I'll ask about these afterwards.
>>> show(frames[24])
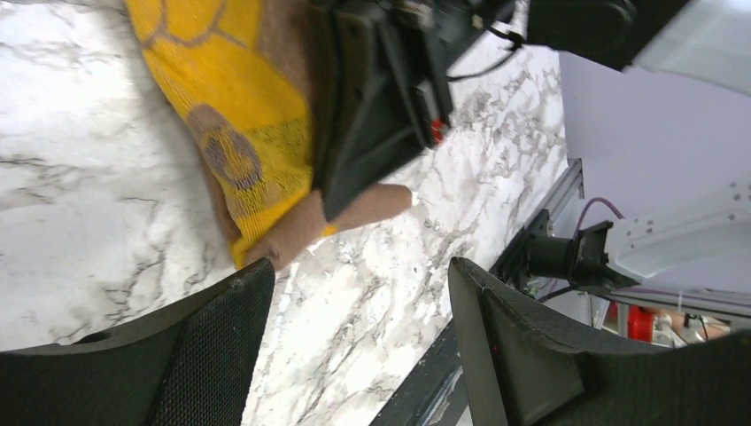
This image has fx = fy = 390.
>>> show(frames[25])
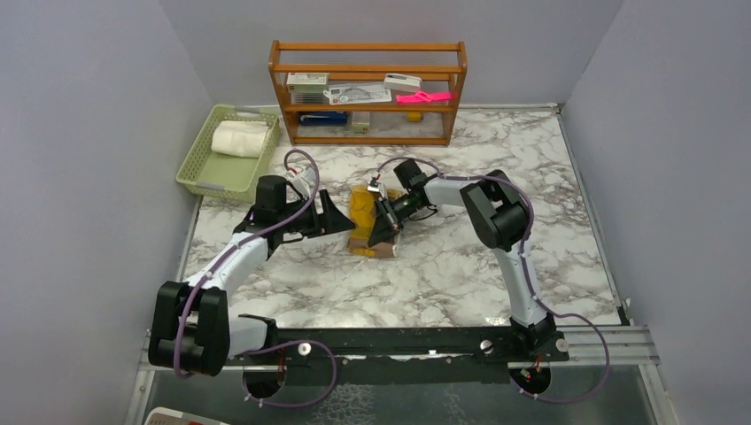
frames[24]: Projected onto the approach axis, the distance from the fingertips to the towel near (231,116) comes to 9.6 cm.
